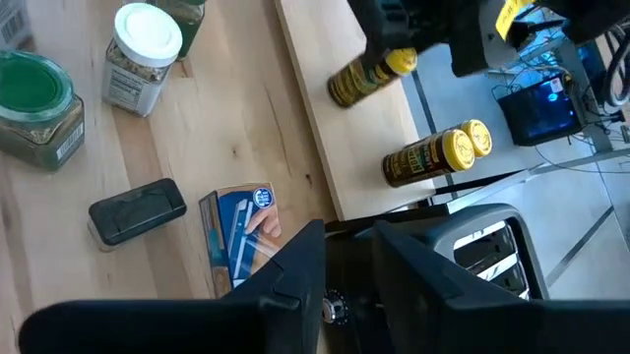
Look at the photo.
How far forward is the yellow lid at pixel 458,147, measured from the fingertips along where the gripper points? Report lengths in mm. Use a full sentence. The fingertips would come level with the yellow lid at pixel 458,147 after a forward move of 255 millimetres.
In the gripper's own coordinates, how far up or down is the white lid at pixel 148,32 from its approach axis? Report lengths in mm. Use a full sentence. The gripper's vertical error to the white lid at pixel 148,32, expressed in its own frame, is 74 millimetres up.
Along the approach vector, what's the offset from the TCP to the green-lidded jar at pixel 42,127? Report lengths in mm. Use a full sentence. Along where the gripper points, the separation between its tips and the green-lidded jar at pixel 42,127 is 93 millimetres.
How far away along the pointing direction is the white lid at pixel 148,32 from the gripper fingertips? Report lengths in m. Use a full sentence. The approach depth from the fingertips to the white lid at pixel 148,32 is about 0.157 metres.
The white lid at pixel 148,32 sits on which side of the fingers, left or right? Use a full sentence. Aligning the TCP with the white lid at pixel 148,32 requires a shift to the left.
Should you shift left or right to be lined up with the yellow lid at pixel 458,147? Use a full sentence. The yellow lid at pixel 458,147 lies to the gripper's right.
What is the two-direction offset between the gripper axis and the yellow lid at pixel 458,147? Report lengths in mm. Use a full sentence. The alignment correction needed for the yellow lid at pixel 458,147 in the end effector's frame is 147 millimetres to the right and 39 millimetres down.
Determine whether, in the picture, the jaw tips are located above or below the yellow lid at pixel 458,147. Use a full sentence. The jaw tips appear below the yellow lid at pixel 458,147 in the picture.
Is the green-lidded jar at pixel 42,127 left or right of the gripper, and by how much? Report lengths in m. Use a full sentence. For the fingers to line up with the green-lidded jar at pixel 42,127, the hand should shift 0.178 metres to the left.
